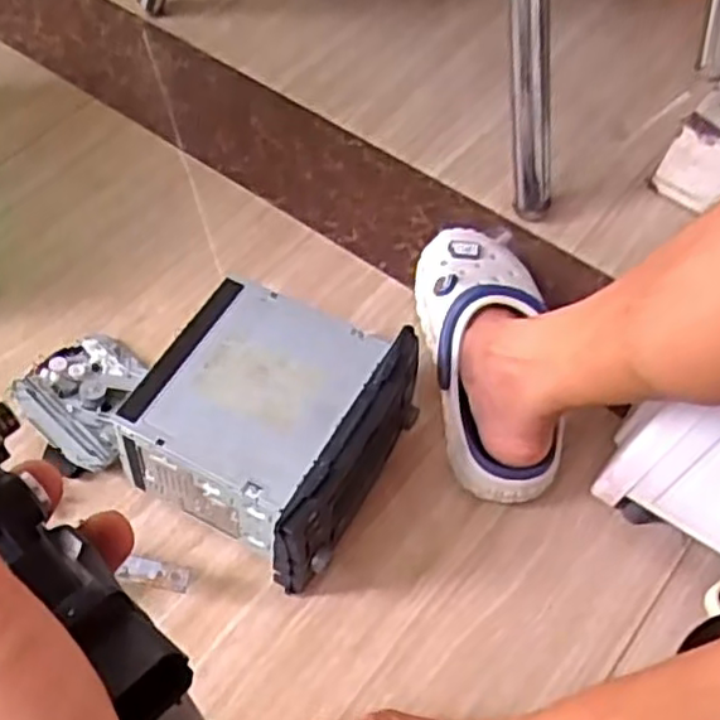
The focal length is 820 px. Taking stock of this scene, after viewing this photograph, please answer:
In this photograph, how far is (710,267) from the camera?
1.547 ft

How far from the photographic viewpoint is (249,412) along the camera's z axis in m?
0.638

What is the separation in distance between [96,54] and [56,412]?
45.8 cm

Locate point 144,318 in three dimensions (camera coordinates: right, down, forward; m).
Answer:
(-0.214, -0.039, 0.799)

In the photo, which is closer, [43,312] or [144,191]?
[43,312]

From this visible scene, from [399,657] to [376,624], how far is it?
0.031m

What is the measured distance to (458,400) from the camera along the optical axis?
2.390 feet

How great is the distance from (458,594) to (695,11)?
0.906 metres

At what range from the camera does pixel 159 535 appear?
68.5 centimetres

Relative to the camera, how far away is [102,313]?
792 mm

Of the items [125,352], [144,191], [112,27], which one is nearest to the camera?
[125,352]

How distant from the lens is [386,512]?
73.6 centimetres

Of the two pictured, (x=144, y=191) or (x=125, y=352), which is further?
(x=144, y=191)

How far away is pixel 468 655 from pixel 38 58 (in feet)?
2.600

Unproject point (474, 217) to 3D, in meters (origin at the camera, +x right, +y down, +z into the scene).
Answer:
(0.117, -0.147, 0.944)

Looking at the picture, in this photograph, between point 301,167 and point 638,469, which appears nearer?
point 638,469

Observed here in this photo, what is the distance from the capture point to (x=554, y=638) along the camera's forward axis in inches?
26.72

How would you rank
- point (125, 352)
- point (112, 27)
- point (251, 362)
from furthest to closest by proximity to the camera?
point (112, 27) → point (125, 352) → point (251, 362)

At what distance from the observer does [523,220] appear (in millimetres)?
927

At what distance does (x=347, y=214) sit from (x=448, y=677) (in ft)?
1.624

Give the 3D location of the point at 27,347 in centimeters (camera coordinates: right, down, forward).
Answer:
(-32.6, -1.2, 77.3)

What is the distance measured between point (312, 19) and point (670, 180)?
0.455m

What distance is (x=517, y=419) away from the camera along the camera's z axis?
68.4cm
